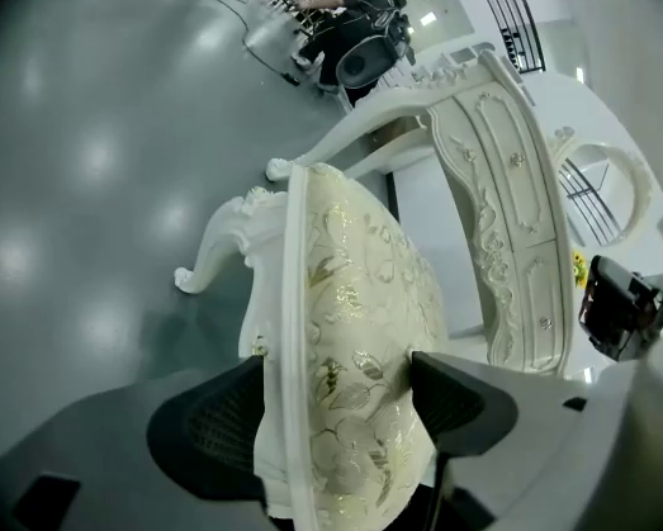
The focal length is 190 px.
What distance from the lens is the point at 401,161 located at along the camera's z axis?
6.430 ft

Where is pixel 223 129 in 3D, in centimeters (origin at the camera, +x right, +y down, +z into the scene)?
(-36.3, -45.0, 51.8)

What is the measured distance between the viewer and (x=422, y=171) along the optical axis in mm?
1817

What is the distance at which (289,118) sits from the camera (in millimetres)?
813

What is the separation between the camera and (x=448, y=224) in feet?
4.772

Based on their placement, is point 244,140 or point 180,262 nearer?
point 180,262

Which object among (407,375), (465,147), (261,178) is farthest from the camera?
(261,178)

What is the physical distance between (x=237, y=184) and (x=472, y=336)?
111.5 centimetres

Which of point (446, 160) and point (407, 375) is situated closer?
point (407, 375)

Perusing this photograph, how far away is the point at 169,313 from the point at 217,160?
1.445ft

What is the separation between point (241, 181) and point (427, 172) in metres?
1.924

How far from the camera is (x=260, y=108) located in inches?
26.57

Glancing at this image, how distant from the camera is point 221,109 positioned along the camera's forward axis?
1.699 ft

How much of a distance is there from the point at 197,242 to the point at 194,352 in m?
0.253

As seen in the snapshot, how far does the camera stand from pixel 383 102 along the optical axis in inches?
15.11

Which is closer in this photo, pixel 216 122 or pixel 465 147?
pixel 465 147

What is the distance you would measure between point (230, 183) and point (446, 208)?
66.43 inches

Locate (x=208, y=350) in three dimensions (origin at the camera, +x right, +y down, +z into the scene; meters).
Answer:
(-0.280, 0.192, 0.376)

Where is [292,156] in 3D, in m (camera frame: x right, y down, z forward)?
(-0.172, -0.468, 0.755)

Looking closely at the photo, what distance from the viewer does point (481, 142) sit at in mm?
306

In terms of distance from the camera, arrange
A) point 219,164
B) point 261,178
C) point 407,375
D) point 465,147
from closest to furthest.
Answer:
point 407,375 → point 465,147 → point 219,164 → point 261,178

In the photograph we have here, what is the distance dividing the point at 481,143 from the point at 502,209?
6.22 inches

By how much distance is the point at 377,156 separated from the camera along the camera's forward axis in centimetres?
74.3
